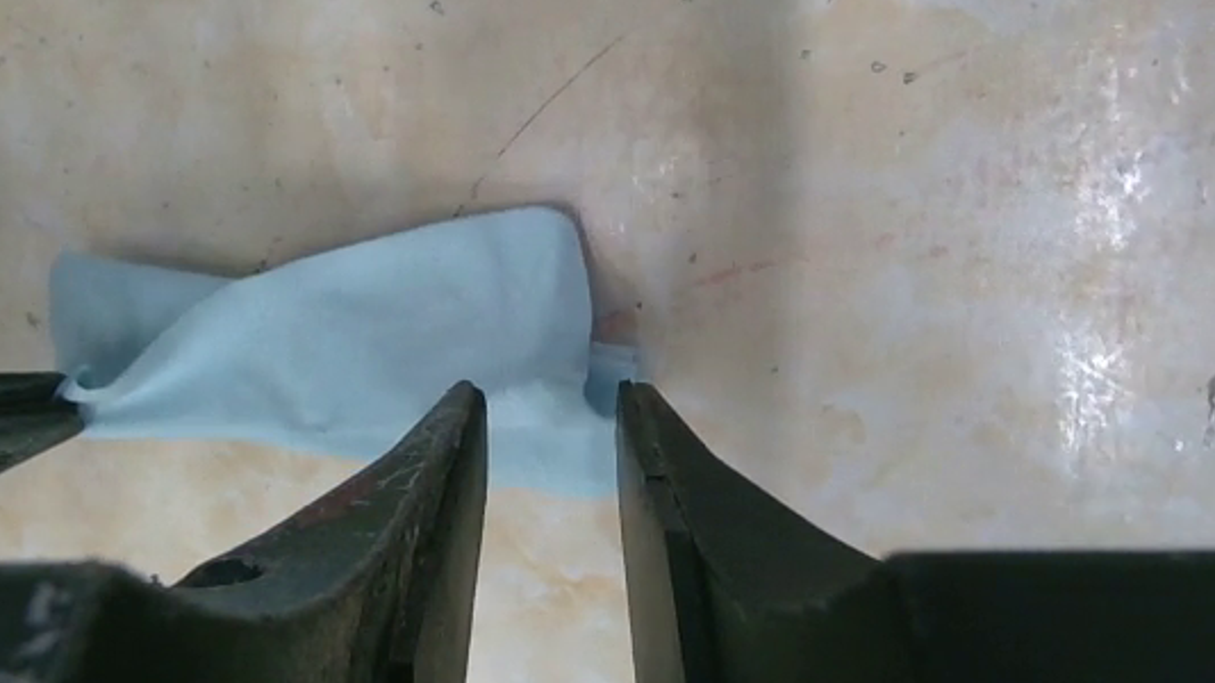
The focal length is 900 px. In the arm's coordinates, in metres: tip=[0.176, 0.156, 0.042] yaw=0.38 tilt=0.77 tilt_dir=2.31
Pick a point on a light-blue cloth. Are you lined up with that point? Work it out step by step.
Light-blue cloth: at (321, 354)
Spot straight below the gripper: (604, 357)
Error right in the image ~ -0.060 m
Error up in the image ~ -0.003 m
Image right, in the arm's axes = (cos(yaw), sin(yaw)) = (cos(0.38), sin(0.38)) = (0.929, 0.371)
Image up, in the arm's axes = (-sin(yaw), cos(yaw)) = (-0.371, 0.929)
Move = error right * image right + error up * image up = -0.060 * (0.929, 0.371) + (-0.003) * (-0.371, 0.929) = (-0.055, -0.025) m
Target = tip + move = (0.176, 0.156) + (-0.055, -0.025) = (0.121, 0.131) m
Length of the move = sqrt((-0.055)**2 + (-0.025)**2) = 0.060 m
Lined up (within 0.02 m)? 0.060 >= 0.02, so no
